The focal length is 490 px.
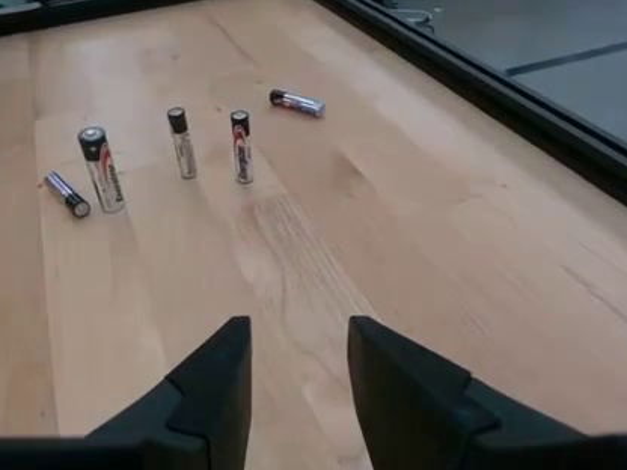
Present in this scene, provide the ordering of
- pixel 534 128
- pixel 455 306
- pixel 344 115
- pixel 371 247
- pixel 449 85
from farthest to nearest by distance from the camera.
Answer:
pixel 449 85 → pixel 344 115 → pixel 534 128 → pixel 371 247 → pixel 455 306

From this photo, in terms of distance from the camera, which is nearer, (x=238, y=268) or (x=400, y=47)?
(x=238, y=268)

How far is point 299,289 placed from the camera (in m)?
0.230

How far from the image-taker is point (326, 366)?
19.9 cm

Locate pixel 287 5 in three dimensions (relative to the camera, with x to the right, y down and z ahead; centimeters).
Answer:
(-3.0, -24.8, 52.9)

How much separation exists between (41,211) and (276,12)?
0.350 m

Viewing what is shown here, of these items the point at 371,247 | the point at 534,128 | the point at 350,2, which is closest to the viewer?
the point at 371,247

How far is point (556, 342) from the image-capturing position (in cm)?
21.3

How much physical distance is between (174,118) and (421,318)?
0.168 m

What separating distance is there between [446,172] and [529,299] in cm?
9.9

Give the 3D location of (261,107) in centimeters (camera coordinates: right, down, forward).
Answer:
(-4.0, -9.4, 36.2)

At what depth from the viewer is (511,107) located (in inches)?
13.23

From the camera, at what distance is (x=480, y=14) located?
2.822 meters

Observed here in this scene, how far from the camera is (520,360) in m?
0.205

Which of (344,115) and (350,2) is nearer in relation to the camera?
(344,115)

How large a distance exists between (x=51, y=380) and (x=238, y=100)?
9.81 inches

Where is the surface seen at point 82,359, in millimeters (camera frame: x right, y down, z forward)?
(-99, 53, 196)

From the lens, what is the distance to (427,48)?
398 millimetres

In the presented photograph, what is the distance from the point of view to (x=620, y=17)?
2.738 m

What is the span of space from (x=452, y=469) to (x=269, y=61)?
0.407 meters

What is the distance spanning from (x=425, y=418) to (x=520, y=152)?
28.3cm

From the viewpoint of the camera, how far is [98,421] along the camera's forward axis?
0.579ft

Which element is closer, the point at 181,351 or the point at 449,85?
the point at 181,351
